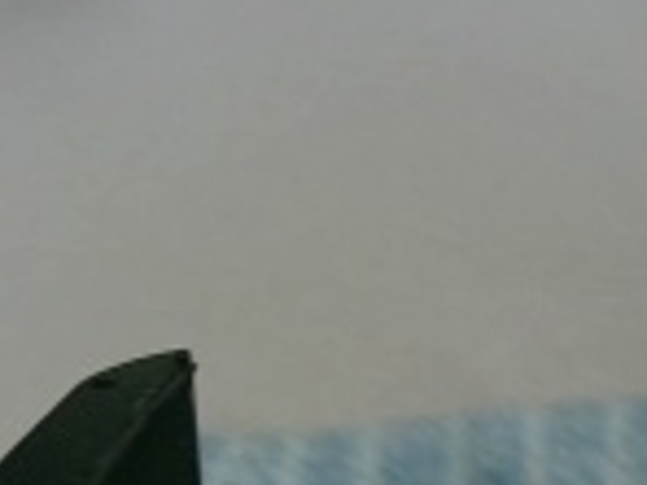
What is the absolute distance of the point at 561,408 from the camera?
18.3 centimetres

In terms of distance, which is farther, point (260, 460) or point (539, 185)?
point (539, 185)

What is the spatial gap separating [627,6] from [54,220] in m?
0.164

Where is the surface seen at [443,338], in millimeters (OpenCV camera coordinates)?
(26, 20, 199)

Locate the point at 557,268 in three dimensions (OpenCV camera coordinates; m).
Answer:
(0.052, 0.006, 0.207)

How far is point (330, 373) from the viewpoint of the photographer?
0.197m

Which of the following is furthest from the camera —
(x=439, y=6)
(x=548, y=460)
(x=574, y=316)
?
(x=439, y=6)

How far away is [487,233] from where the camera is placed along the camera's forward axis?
0.217 m

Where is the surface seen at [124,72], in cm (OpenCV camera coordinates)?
(-5.3, -4.6, 27.6)

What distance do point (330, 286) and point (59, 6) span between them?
0.142 meters

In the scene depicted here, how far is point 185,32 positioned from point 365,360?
5.06 inches

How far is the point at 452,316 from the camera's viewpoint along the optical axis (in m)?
0.203

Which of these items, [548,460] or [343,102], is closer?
[548,460]

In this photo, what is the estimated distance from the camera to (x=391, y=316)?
205 mm

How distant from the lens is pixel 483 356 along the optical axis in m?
0.195

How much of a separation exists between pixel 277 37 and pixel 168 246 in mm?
80

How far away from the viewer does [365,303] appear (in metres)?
0.209

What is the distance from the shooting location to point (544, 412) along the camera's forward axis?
0.601 ft

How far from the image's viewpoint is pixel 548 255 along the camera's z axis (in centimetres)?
21.0

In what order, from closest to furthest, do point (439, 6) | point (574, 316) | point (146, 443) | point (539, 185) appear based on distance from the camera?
point (146, 443) < point (574, 316) < point (539, 185) < point (439, 6)

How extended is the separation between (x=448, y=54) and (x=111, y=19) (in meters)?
0.100

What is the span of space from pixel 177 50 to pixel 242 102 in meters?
0.032
